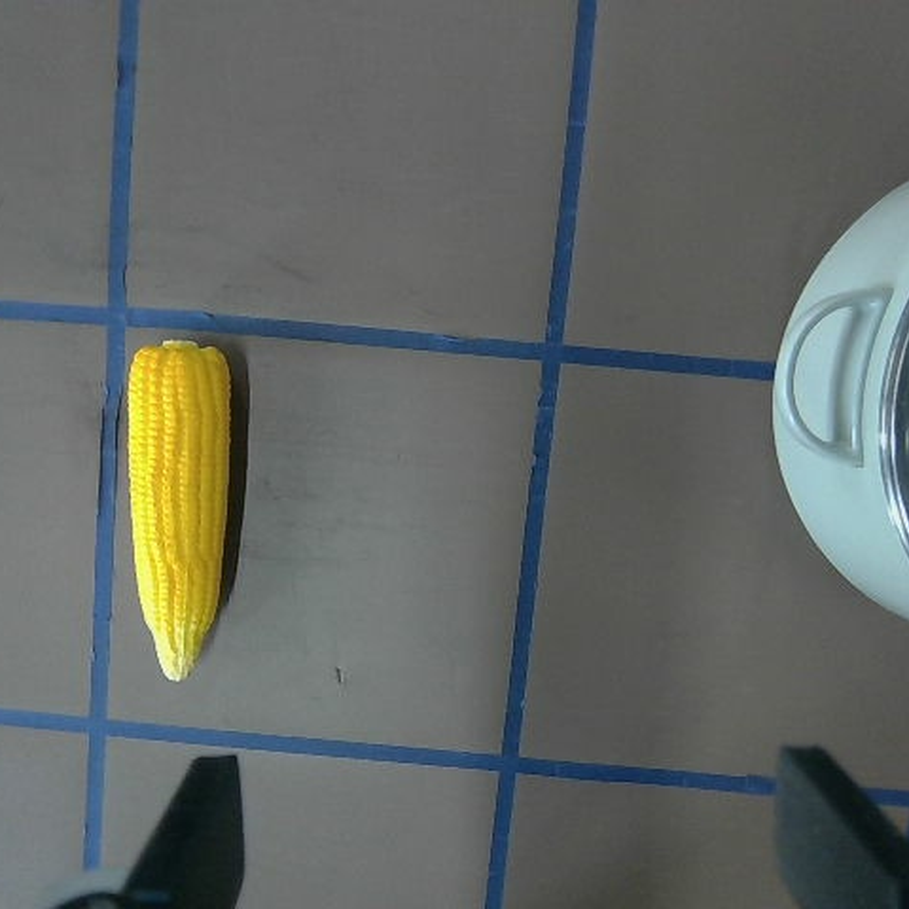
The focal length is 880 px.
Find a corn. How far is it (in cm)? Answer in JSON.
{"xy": [177, 379], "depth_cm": 44.2}
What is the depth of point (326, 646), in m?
0.502
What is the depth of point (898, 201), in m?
0.410
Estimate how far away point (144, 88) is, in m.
0.467
